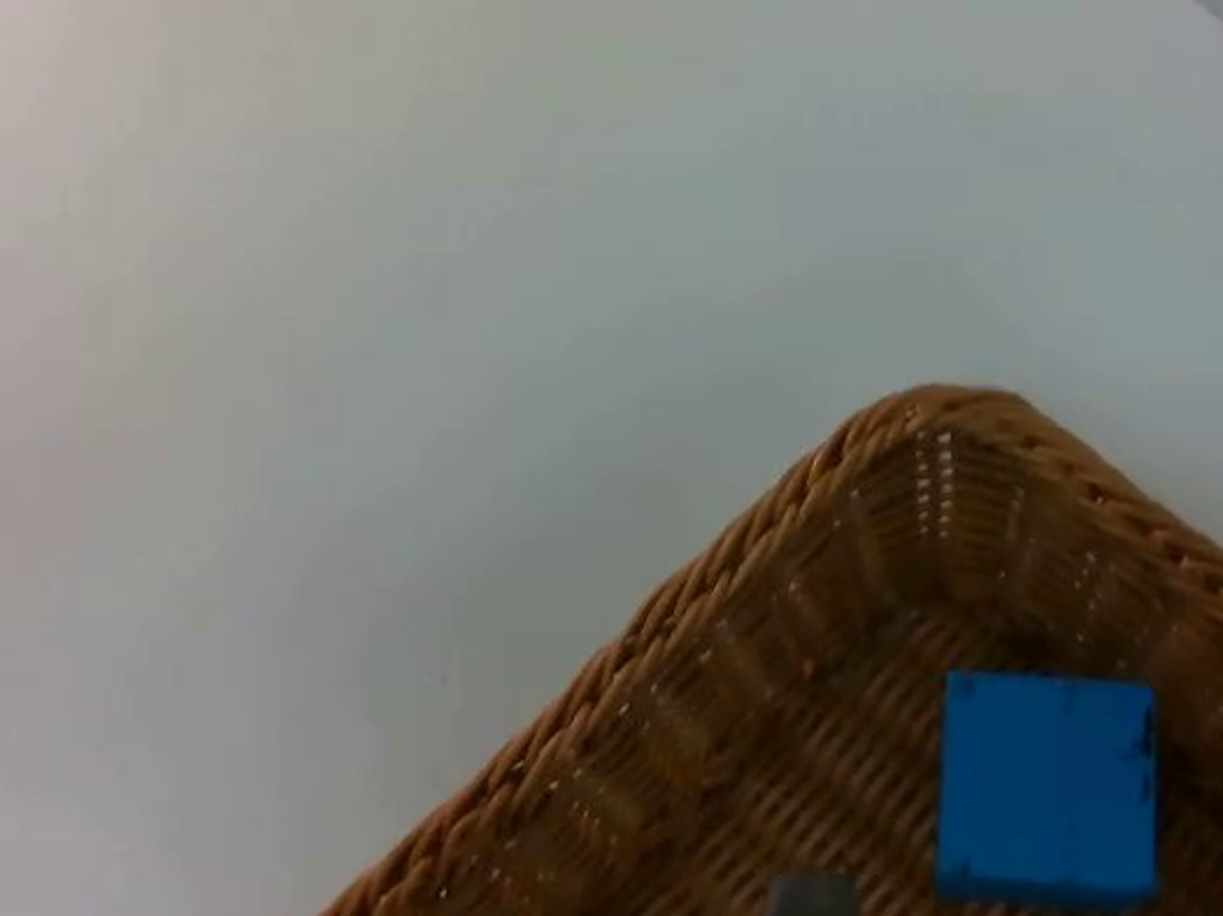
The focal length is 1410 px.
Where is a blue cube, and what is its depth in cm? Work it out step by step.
Pixel: (1047, 759)
Endpoints: (942, 786), (1154, 796)
Apparent size = sqrt((1154 - 942)**2 + (796 - 786)**2) = 212 px
Physical size ~ 4.8 cm
Distance = focal length * physical size / apparent size = 1410 * 4.8 / 212 = 31.9 cm
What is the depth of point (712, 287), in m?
0.466
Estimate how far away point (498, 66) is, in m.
0.507
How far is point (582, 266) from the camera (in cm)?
47.3
